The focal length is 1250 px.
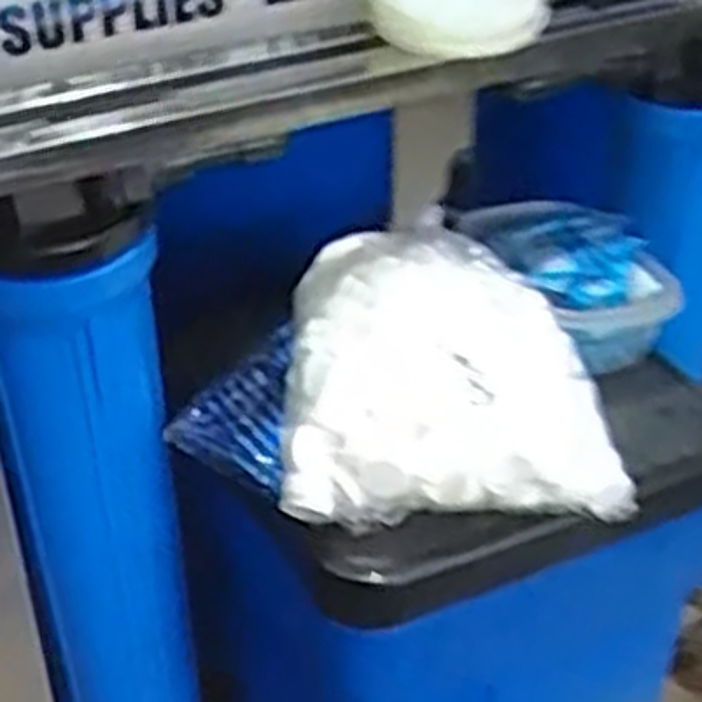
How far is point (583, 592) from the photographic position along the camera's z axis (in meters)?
0.85

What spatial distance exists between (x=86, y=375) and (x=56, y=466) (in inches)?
3.44

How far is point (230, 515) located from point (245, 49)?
31.1cm

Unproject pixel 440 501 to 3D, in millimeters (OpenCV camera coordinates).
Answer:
(55, 93, 771)

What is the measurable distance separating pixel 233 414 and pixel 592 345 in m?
0.26

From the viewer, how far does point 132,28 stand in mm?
801

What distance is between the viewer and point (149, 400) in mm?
808

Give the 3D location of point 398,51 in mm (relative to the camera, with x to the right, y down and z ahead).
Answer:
(30, -191, 800)

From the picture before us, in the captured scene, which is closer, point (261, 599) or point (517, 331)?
point (517, 331)

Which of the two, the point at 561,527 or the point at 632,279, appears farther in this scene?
the point at 632,279

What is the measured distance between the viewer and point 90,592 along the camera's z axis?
2.941 ft

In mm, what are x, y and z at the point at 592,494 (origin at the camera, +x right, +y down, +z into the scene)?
(150, 90, 782)

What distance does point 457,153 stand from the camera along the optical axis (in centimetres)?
148.4

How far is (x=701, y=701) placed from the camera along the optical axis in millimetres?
1618

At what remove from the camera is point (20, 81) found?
31.02 inches

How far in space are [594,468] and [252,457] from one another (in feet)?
0.71

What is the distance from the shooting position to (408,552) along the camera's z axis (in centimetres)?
78.0

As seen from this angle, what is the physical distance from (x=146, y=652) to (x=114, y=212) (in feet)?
1.25

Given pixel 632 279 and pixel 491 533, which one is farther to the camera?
pixel 632 279

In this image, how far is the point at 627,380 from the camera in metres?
0.90

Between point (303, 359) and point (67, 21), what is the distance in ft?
0.85
